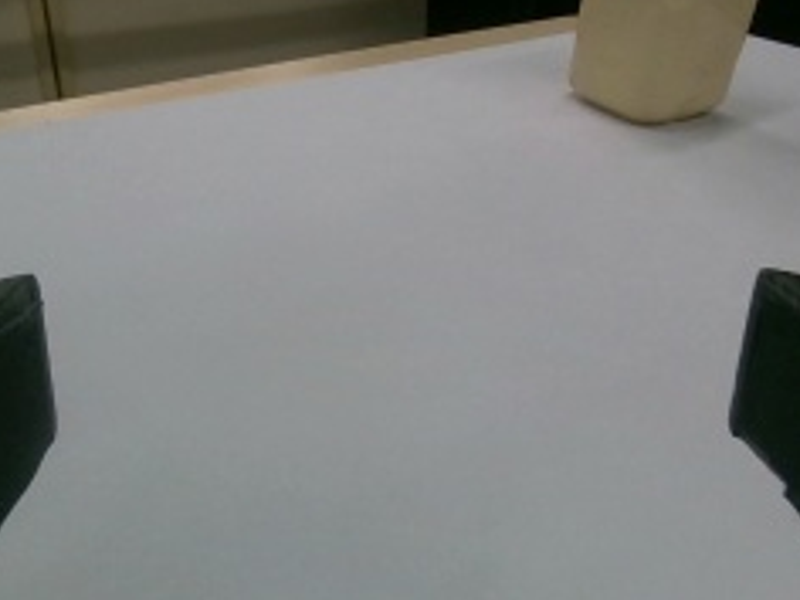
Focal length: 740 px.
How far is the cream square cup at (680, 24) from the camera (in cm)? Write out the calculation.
True size ~ 9.8 cm
Endpoints: (580, 4), (743, 37)
Size in pixels = sqrt((743 - 580)**2 + (37 - 4)**2) = 166 px
Depth = focal length * true size / size in pixels = 740 * 9.8 / 166 = 43.7 cm
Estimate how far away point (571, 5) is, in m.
1.34
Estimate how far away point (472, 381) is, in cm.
25.2
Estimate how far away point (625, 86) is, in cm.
45.5
